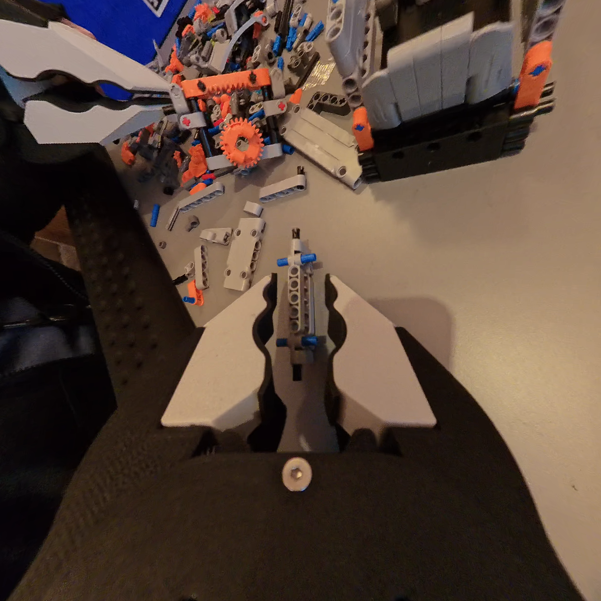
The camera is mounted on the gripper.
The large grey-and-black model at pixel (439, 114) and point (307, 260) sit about ninety millimetres from each other.
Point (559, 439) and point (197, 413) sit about one hundred thirty-seven millimetres from each other.
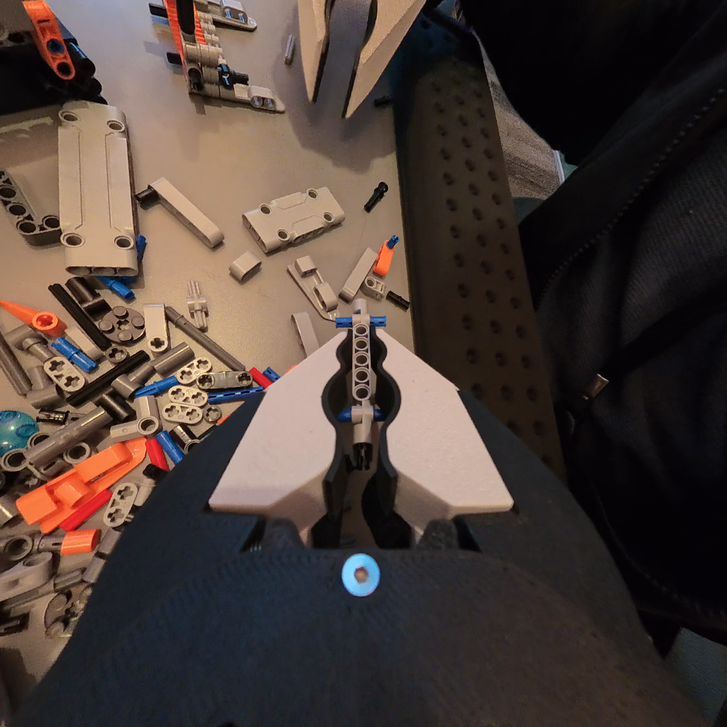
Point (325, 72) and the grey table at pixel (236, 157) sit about one hundred twelve millimetres from each other.
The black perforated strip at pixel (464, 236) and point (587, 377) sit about one hundred thirty-one millimetres from each other.
